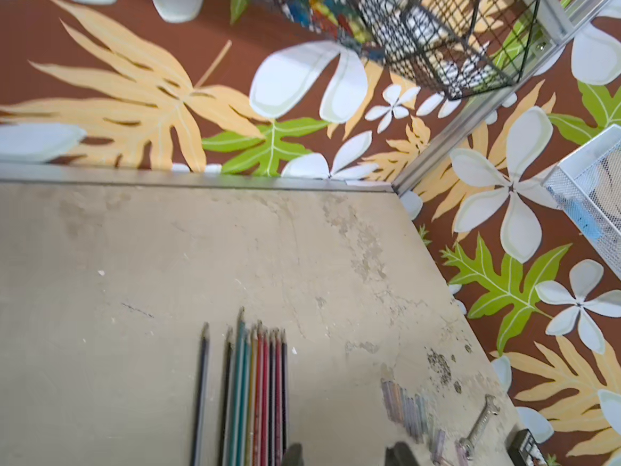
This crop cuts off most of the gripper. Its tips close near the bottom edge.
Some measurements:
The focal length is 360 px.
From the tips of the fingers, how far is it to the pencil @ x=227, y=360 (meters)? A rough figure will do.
0.31 m

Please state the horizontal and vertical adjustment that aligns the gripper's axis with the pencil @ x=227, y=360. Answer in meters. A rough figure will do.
0.12 m to the left / 0.17 m down

